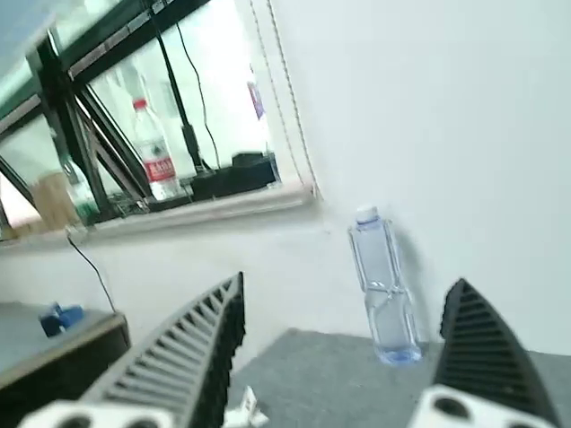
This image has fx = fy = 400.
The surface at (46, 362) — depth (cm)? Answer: 104.9 cm
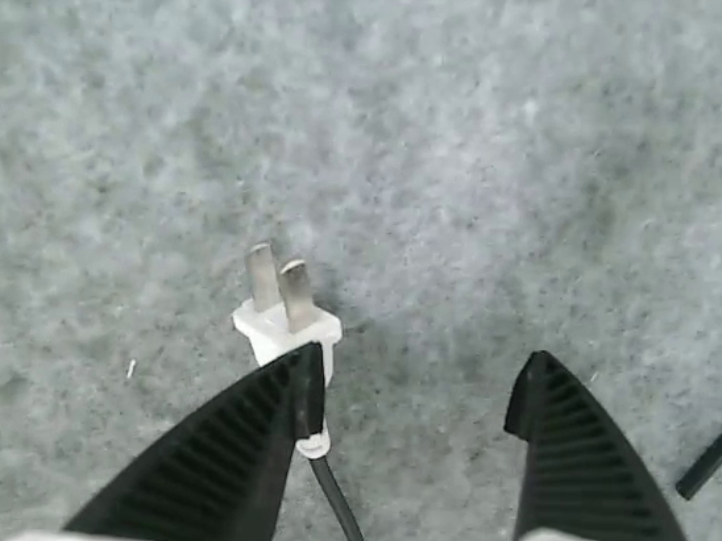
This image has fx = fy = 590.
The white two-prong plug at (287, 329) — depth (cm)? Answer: 13.2 cm
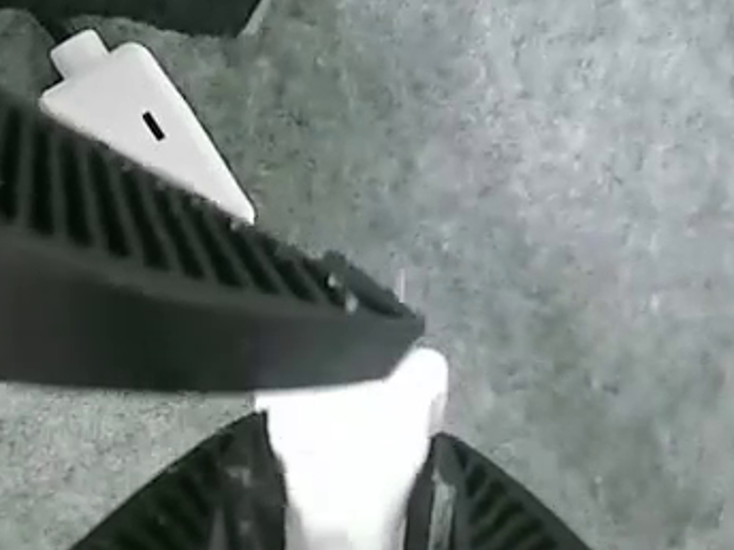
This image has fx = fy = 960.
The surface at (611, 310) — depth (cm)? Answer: 26.5 cm
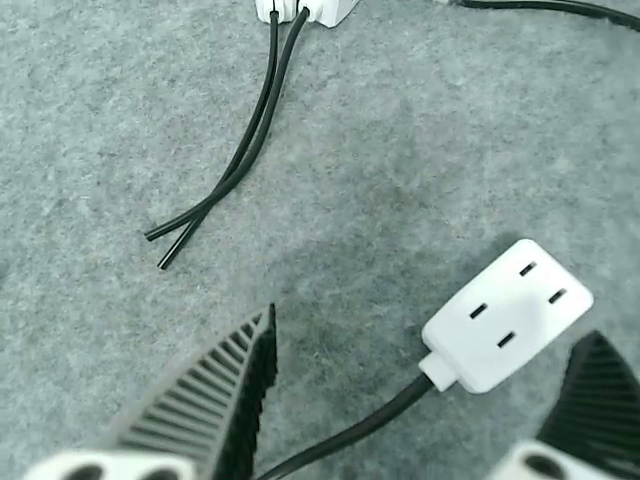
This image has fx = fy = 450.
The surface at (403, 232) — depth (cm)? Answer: 18.2 cm
